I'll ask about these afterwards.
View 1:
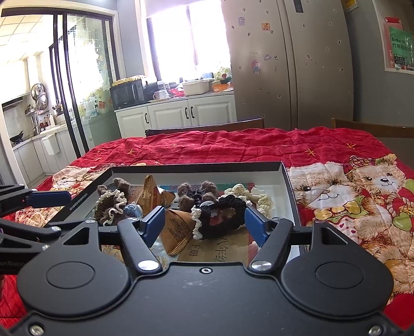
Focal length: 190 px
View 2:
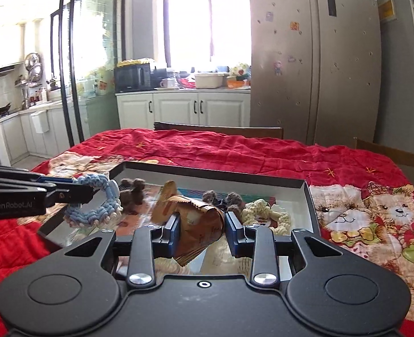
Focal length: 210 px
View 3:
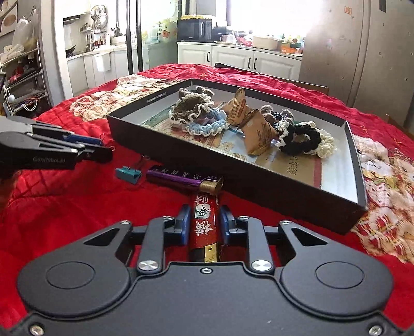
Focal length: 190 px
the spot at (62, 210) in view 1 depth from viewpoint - 233 millimetres.
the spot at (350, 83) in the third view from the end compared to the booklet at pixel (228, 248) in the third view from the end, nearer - The booklet at pixel (228, 248) in the third view from the end.
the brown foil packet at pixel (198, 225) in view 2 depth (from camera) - 126 millimetres.
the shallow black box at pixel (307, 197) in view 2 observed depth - 270 millimetres.
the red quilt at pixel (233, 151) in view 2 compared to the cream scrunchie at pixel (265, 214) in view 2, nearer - The cream scrunchie.
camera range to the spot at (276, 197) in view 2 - 314 millimetres.
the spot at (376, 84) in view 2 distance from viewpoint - 981 millimetres.
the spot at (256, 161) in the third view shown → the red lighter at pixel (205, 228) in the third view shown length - 126 millimetres.
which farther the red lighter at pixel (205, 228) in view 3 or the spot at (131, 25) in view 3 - The spot at (131, 25) in view 3.
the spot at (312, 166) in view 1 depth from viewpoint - 314 millimetres.
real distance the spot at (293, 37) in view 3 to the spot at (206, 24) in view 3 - 865 millimetres.
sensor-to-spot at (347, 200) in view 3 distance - 123 millimetres.
